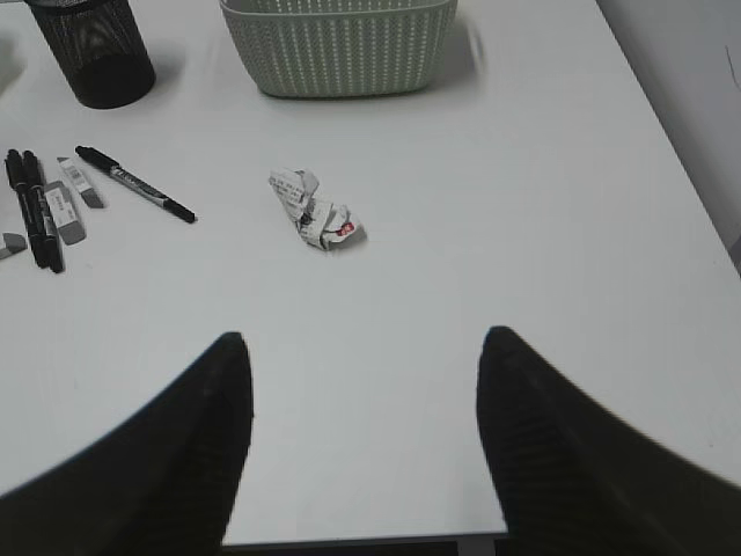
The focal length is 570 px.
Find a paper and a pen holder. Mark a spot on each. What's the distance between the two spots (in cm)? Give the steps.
Paper: pixel (322, 222), depth ≈ 41.8 cm
Pen holder: pixel (94, 37), depth ≈ 48.0 cm
Difference across the image ≈ 25.2 cm
Depth difference = 48.0 − 41.8 = 6.2 cm
Straight-line distance = √(difference across the image² + depth difference²) = √(25.2² + 6.2²) = 26.0 cm
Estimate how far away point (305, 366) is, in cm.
36.0
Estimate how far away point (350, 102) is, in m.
0.521
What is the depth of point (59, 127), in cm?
50.9
